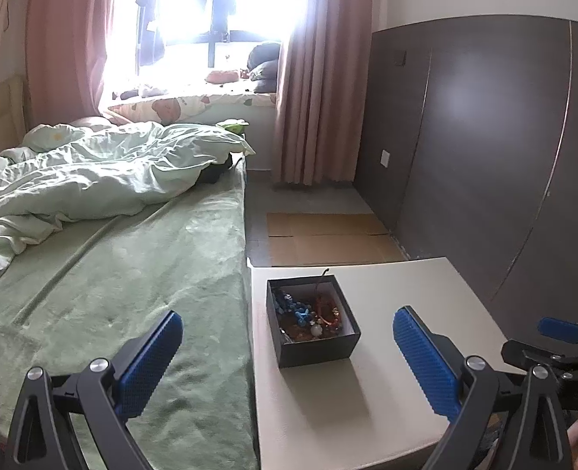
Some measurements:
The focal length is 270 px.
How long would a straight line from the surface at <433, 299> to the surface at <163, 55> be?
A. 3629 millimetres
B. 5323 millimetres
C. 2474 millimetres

C

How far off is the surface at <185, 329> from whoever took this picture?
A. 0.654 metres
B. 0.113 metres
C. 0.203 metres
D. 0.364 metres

D

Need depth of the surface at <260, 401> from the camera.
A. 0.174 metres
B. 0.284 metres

B

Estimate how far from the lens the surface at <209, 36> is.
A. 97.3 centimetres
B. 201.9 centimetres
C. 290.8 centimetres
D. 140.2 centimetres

B

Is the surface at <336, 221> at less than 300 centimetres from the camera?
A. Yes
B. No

A

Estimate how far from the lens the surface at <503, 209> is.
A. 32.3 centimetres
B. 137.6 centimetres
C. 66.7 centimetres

C

